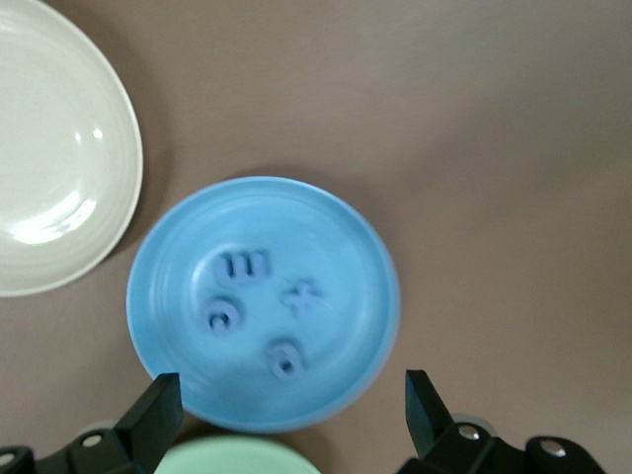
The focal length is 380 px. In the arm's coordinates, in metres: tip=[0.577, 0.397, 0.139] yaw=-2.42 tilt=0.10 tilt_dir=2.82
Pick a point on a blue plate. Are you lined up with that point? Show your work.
Blue plate: at (264, 291)
Where the gripper would land: (293, 279)
Error right in the picture ≈ -0.023 m
Error up in the picture ≈ -0.010 m
Picture right, in the arm's axes = (cos(yaw), sin(yaw)) = (cos(-2.42), sin(-2.42)) = (-0.751, -0.661)
Picture up, in the arm's axes = (-sin(yaw), cos(yaw)) = (0.661, -0.751)
Move = error right · picture right + error up · picture up = -0.023 · (-0.751, -0.661) + (-0.010) · (0.661, -0.751) = (0.011, 0.023) m
New position = tip + move = (0.577, 0.397) + (0.011, 0.023) = (0.588, 0.420) m
Length of the move = √(0.011² + 0.023²) = 0.025 m
Lined up (within 0.02 m)? 0.025 ≥ 0.02, so no
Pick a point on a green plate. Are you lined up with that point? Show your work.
Green plate: at (227, 454)
Where the gripper would land: (293, 279)
Error right in the picture ≈ -0.059 m
Error up in the picture ≈ -0.148 m
Picture right, in the arm's axes = (cos(yaw), sin(yaw)) = (cos(-2.42), sin(-2.42)) = (-0.751, -0.661)
Picture up, in the arm's axes = (-sin(yaw), cos(yaw)) = (0.661, -0.751)
Move = error right · picture right + error up · picture up = -0.059 · (-0.751, -0.661) + (-0.148) · (0.661, -0.751) = (-0.054, 0.150) m
New position = tip + move = (0.577, 0.397) + (-0.054, 0.150) = (0.523, 0.547) m
Length of the move = √((-0.054)² + 0.150²) = 0.159 m
Lined up (within 0.02 m)? 0.159 ≥ 0.02, so no
